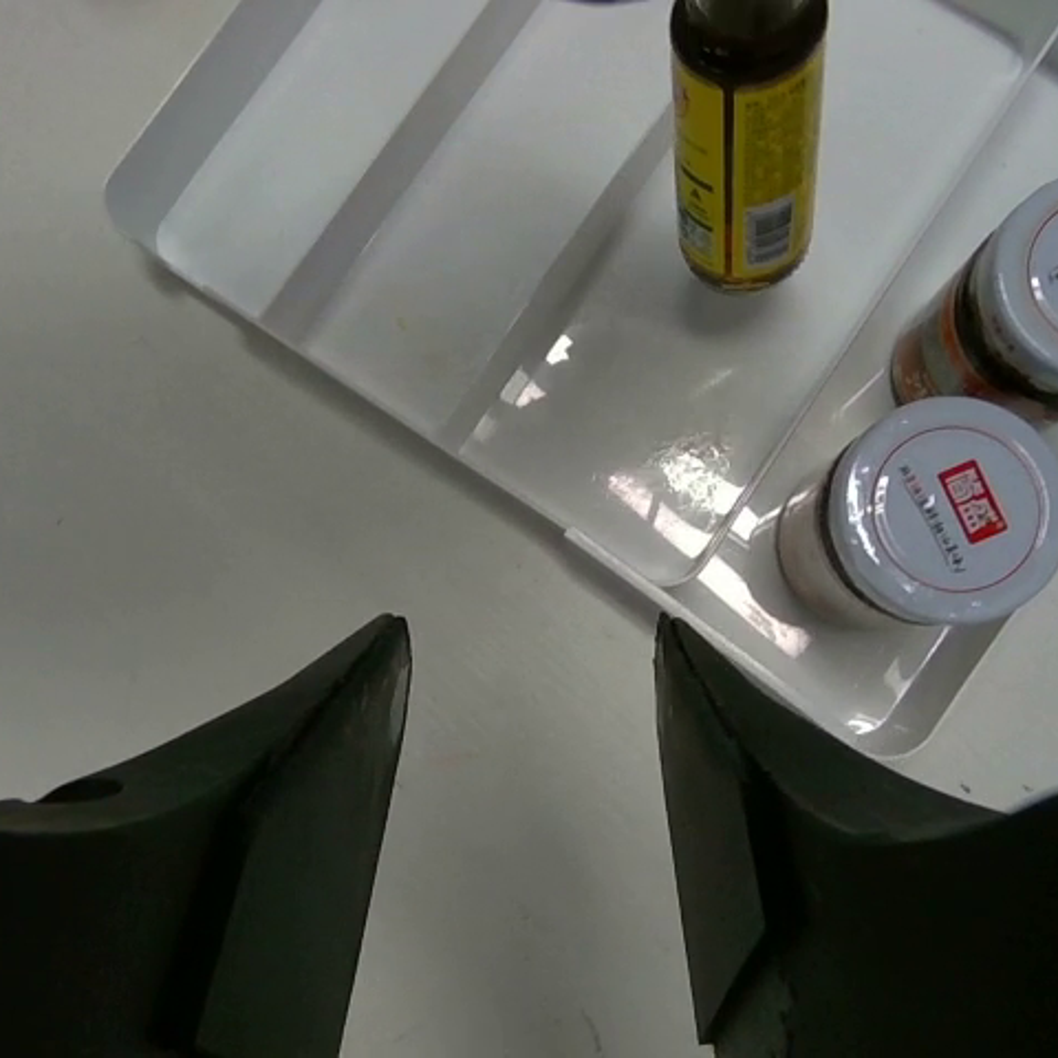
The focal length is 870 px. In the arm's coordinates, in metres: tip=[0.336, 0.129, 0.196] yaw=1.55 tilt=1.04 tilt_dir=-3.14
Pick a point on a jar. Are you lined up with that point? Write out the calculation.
Jar: at (935, 523)
Going straight down, the gripper lands at: (572, 658)
Error right in the image ~ 0.099 m
Error up in the image ~ 0.033 m
Image right, in the arm's axes = (cos(yaw), sin(yaw)) = (cos(1.55), sin(1.55)) = (0.021, 1.000)
Image up, in the arm's axes = (-sin(yaw), cos(yaw)) = (-1.000, 0.021)
Move = error right * image right + error up * image up = 0.099 * (0.021, 1.000) + 0.033 * (-1.000, 0.021) = (-0.031, 0.100) m
Target = tip + move = (0.336, 0.129) + (-0.031, 0.100) = (0.305, 0.229) m
Distance to move = sqrt((-0.031)**2 + 0.100**2) = 0.105 m
Lined up (within 0.02 m)? 0.105 >= 0.02, so no
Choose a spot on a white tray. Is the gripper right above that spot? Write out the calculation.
White tray: at (437, 203)
Going straight down, the gripper lands at: (572, 658)
Error right in the image ~ -0.055 m
Error up in the image ~ 0.179 m
Image right, in the arm's axes = (cos(yaw), sin(yaw)) = (cos(1.55), sin(1.55)) = (0.021, 1.000)
Image up, in the arm's axes = (-sin(yaw), cos(yaw)) = (-1.000, 0.021)
Move = error right * image right + error up * image up = -0.055 * (0.021, 1.000) + 0.179 * (-1.000, 0.021) = (-0.180, -0.051) m
Target = tip + move = (0.336, 0.129) + (-0.180, -0.051) = (0.156, 0.078) m
Distance to move = sqrt((-0.180)**2 + (-0.051)**2) = 0.187 m
Lined up (within 0.02 m)? 0.187 >= 0.02, so no
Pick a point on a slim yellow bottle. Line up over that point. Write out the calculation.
Slim yellow bottle: at (750, 56)
Going straight down, the gripper lands at: (572, 658)
Error right in the image ~ 0.046 m
Error up in the image ~ 0.133 m
Image right, in the arm's axes = (cos(yaw), sin(yaw)) = (cos(1.55), sin(1.55)) = (0.021, 1.000)
Image up, in the arm's axes = (-sin(yaw), cos(yaw)) = (-1.000, 0.021)
Move = error right * image right + error up * image up = 0.046 * (0.021, 1.000) + 0.133 * (-1.000, 0.021) = (-0.132, 0.049) m
Target = tip + move = (0.336, 0.129) + (-0.132, 0.049) = (0.204, 0.178) m
Distance to move = sqrt((-0.132)**2 + 0.049**2) = 0.141 m
Already lined up (within 0.02 m)? 0.141 >= 0.02, so no
